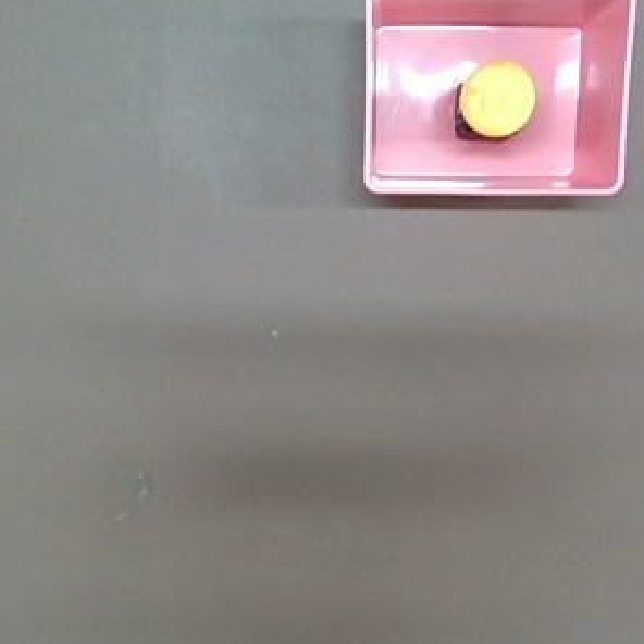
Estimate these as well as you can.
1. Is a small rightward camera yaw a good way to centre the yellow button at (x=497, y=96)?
yes
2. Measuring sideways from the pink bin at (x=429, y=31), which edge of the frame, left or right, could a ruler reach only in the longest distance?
left
